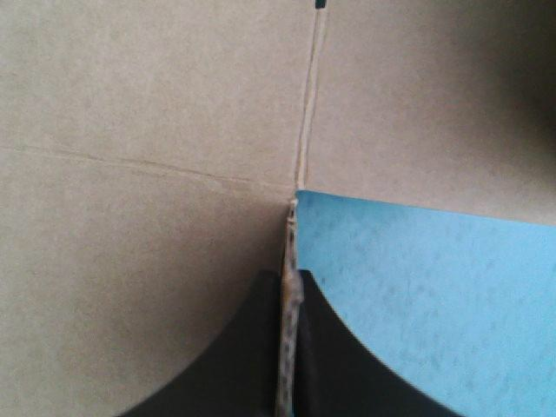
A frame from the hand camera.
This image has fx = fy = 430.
In the actual world, the teal-green bench cover at pixel (434, 304) is how far from the brown box at pixel (157, 122), in mm? Answer in a sentence.
Answer:
The straight-line distance between the teal-green bench cover at pixel (434, 304) and the brown box at pixel (157, 122) is 158 mm.
How far is point (49, 74) from where the picture was taken, in mm? Answer in a sentence.
Answer:
Point (49, 74) is at a depth of 187 mm.
Report the depth value at the brown box at pixel (157, 122). Use mm. Answer in a sentence.
Answer:
Seen from the camera, the brown box at pixel (157, 122) lies at a depth of 190 mm.
How far does point (15, 159) lie from the point of view of this shot, in mm? Answer in a sentence.
Answer:
Point (15, 159) has a depth from the camera of 185 mm.
How far away does the teal-green bench cover at pixel (434, 304) sit from the point where this was shot, in mm? Answer in a sentence.
Answer:
In camera coordinates, the teal-green bench cover at pixel (434, 304) has a depth of 213 mm.
please estimate depth for point (322, 119)
Use mm. Answer in a sentence.
Answer:
Seen from the camera, point (322, 119) lies at a depth of 199 mm.
